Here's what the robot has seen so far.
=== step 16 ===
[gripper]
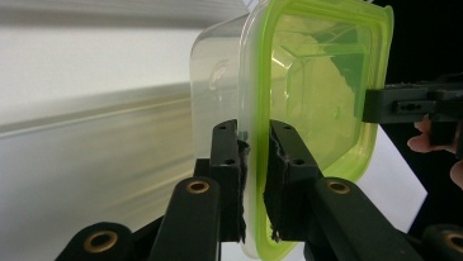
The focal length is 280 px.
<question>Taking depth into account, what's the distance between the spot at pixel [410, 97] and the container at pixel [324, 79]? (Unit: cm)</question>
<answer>6.5 centimeters</answer>
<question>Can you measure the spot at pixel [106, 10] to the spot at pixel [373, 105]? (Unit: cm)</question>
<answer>23.6 centimeters</answer>
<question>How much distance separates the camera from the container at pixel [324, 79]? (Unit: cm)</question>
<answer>17.6 centimeters</answer>
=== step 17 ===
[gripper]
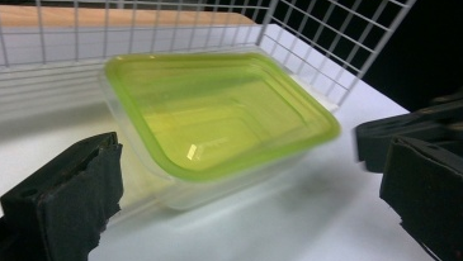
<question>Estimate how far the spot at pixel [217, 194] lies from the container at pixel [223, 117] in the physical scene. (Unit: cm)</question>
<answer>7.4 centimeters</answer>
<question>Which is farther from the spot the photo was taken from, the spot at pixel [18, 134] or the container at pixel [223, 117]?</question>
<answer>The container at pixel [223, 117]</answer>
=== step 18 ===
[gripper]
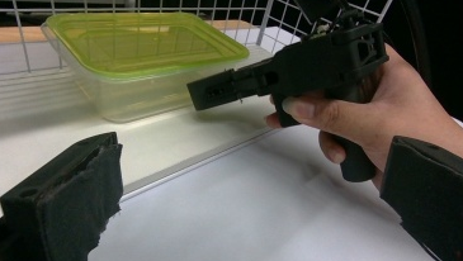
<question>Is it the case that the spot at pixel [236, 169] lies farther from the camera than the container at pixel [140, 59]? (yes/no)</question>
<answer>No</answer>
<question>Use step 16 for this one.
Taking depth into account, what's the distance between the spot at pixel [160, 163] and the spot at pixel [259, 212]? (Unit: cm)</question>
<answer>13.4 centimeters</answer>
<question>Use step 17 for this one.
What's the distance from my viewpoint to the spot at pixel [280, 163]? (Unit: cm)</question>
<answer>25.7 centimeters</answer>
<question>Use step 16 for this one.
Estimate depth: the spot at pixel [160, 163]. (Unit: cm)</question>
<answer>21.5 centimeters</answer>
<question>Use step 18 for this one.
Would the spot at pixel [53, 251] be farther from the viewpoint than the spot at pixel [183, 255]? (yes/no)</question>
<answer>No</answer>
